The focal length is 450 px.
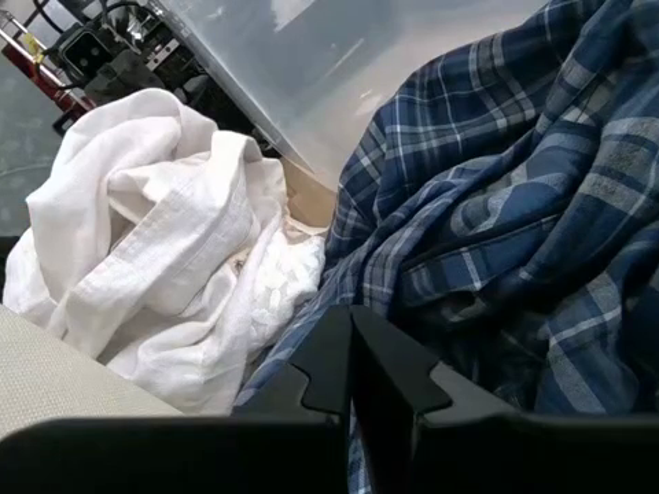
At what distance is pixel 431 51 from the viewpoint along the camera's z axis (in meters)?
0.371

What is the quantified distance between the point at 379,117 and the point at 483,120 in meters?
0.071

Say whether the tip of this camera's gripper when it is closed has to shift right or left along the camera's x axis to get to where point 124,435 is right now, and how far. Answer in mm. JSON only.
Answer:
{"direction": "left", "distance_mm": 20}

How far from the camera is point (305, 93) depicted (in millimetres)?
365

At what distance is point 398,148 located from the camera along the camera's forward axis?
0.292 m

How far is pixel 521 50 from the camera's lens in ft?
0.819

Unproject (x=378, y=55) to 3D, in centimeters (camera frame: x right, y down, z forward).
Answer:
(3.9, -15.7, 36.7)

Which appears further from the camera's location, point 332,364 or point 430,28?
point 430,28

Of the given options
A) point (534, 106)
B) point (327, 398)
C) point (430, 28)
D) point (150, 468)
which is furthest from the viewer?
point (430, 28)

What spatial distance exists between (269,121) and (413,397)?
33.6cm

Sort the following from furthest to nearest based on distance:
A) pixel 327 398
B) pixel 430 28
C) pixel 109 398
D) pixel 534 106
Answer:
pixel 430 28 > pixel 534 106 > pixel 109 398 > pixel 327 398

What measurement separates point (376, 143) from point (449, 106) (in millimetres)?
52

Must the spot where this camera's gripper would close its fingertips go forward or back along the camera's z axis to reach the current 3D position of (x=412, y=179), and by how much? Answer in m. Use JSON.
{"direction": "forward", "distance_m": 0.174}

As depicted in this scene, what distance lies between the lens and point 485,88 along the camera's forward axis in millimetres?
276

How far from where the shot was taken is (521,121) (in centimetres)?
26.6

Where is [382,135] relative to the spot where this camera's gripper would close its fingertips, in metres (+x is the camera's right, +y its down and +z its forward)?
(0.031, -0.096, 0.199)

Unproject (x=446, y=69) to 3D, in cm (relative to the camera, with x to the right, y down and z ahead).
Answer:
(7.4, -11.3, 28.7)

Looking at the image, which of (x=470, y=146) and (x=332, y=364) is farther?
(x=470, y=146)

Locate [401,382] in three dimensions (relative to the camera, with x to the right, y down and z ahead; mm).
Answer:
(11, 20, 68)

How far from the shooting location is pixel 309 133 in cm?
37.3

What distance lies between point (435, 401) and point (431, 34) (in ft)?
1.187

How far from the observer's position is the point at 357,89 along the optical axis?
366 millimetres

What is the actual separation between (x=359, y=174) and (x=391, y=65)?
11.7 centimetres

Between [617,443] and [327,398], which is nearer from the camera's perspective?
[617,443]

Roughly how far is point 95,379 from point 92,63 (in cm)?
49.9

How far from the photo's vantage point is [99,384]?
171 mm

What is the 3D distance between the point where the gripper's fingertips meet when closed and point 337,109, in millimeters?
293
